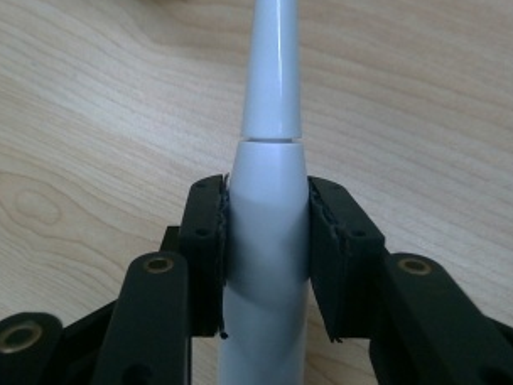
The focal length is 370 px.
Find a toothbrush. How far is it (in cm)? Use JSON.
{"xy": [267, 276], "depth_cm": 9.0}
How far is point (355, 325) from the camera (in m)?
0.077
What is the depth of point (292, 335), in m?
0.094
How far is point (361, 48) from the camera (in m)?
0.163
